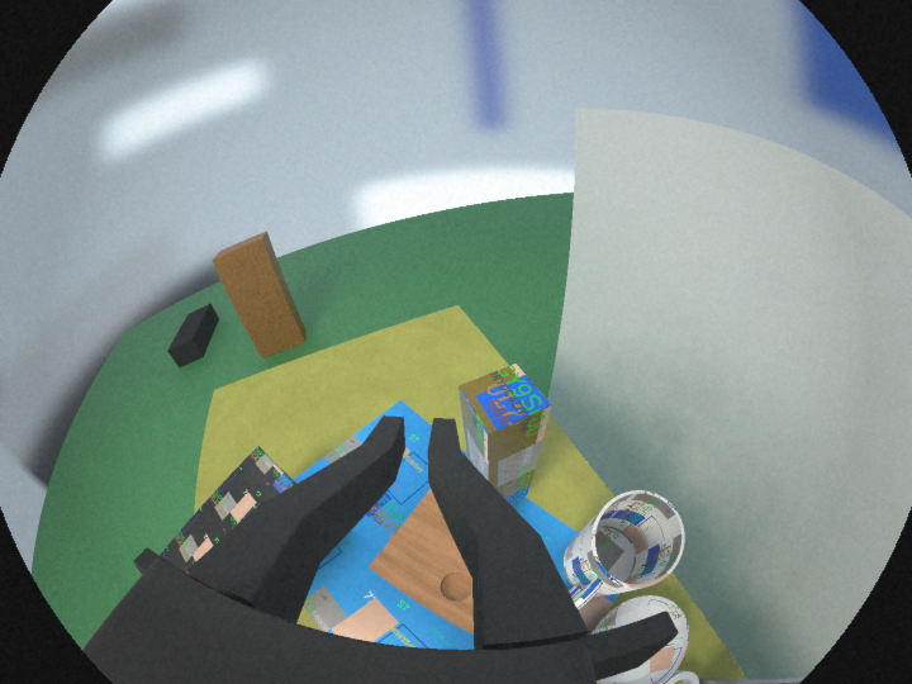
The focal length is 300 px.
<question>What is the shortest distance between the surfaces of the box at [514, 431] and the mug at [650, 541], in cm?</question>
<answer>8 centimetres.</answer>
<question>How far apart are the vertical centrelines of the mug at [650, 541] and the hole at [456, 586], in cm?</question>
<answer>15 centimetres.</answer>
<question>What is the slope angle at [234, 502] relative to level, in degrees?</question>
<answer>0°.</answer>
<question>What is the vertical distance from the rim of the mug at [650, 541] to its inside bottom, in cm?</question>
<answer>10 centimetres.</answer>
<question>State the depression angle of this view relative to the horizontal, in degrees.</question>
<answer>40°.</answer>
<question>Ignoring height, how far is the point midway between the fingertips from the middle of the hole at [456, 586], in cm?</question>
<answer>4 centimetres.</answer>
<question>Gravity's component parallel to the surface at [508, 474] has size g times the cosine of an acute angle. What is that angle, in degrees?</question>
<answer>0°.</answer>
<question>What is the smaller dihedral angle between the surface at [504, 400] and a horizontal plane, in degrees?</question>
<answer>0°.</answer>
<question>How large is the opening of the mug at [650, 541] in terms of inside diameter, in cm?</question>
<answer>8 centimetres.</answer>
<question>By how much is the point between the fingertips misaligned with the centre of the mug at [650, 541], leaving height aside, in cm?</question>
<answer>15 centimetres.</answer>
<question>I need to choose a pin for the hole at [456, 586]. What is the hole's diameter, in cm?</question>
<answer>3 centimetres.</answer>
